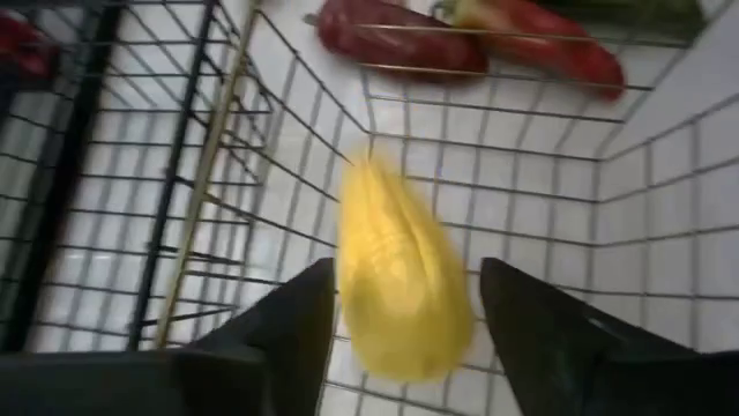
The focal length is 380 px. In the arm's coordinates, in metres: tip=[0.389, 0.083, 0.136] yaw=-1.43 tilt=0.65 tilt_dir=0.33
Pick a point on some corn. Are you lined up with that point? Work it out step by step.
Corn: at (397, 277)
Where the gripper would land if it went straight down: (413, 287)
Gap right in the picture ~ -0.006 m
Gap up in the picture ~ 0.004 m
Picture right, in the arm's axes = (cos(yaw), sin(yaw)) = (cos(-1.43), sin(-1.43)) = (0.140, -0.990)
Picture up, in the arm's axes = (-sin(yaw), cos(yaw)) = (0.990, 0.140)
Move = gap right * picture right + gap up * picture up = -0.006 * (0.140, -0.990) + 0.004 * (0.990, 0.140) = (0.003, 0.006) m
Target = tip + move = (0.389, 0.083) + (0.003, 0.006) = (0.392, 0.089) m
Length of the move = sqrt(0.003**2 + 0.006**2) = 0.007 m
Lined up (within 0.02 m)? 0.007 < 0.02, so yes
